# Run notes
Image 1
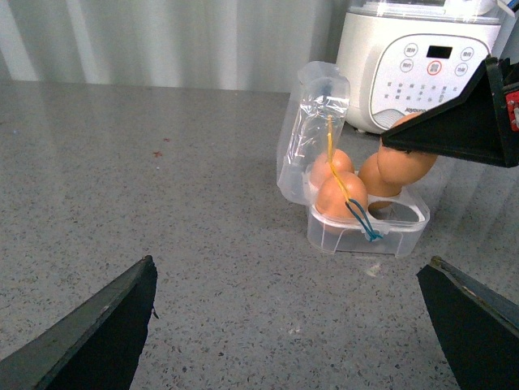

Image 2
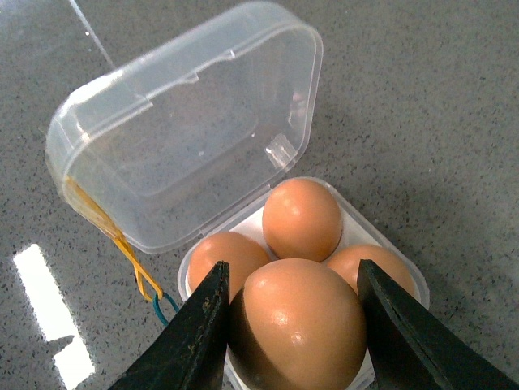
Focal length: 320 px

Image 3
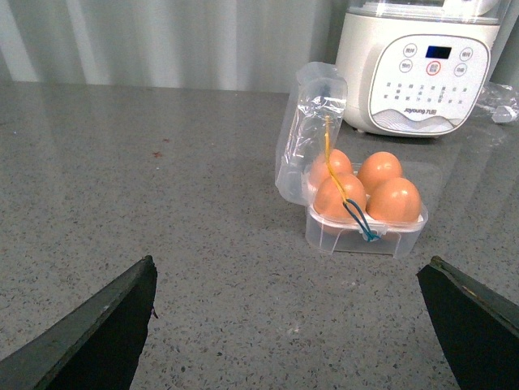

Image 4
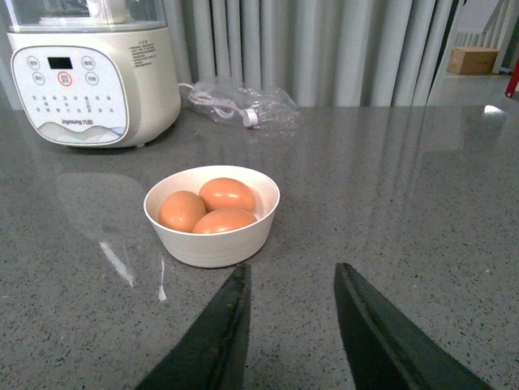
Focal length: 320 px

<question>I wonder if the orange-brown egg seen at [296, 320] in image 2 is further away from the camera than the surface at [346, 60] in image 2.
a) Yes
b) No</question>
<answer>b</answer>
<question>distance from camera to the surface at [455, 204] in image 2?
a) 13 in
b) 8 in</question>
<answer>b</answer>
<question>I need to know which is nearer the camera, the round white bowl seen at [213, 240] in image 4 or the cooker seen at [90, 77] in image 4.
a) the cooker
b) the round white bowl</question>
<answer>b</answer>
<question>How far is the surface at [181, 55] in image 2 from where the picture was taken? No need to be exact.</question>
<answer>4 in</answer>
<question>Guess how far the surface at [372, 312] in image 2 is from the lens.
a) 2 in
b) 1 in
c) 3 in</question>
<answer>c</answer>
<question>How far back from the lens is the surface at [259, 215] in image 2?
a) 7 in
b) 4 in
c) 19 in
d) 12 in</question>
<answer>a</answer>
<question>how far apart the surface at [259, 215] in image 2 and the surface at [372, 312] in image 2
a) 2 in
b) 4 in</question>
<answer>b</answer>
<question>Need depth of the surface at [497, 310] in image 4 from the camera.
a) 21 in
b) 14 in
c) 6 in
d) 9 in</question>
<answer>d</answer>
